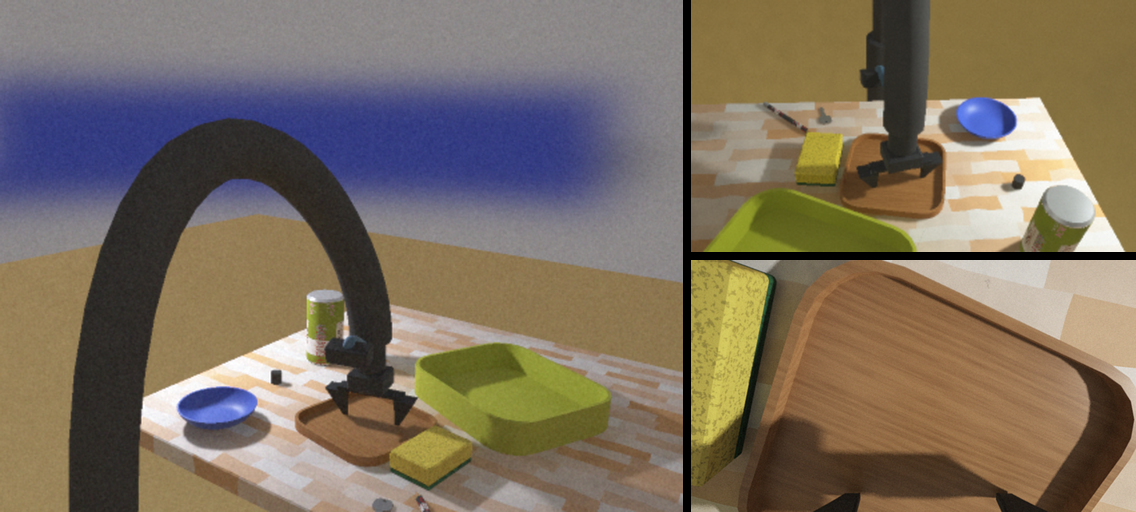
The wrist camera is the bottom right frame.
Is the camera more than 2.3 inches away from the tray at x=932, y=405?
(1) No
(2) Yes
(2)
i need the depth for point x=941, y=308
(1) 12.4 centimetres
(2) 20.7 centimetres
(1)
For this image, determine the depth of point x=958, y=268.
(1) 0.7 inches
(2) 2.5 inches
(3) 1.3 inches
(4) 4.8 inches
(4)
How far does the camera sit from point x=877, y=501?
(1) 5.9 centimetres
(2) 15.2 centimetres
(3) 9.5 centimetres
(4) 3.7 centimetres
(2)
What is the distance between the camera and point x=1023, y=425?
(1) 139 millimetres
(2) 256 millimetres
(1)
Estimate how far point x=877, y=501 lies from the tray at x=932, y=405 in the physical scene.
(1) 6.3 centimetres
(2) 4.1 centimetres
(1)
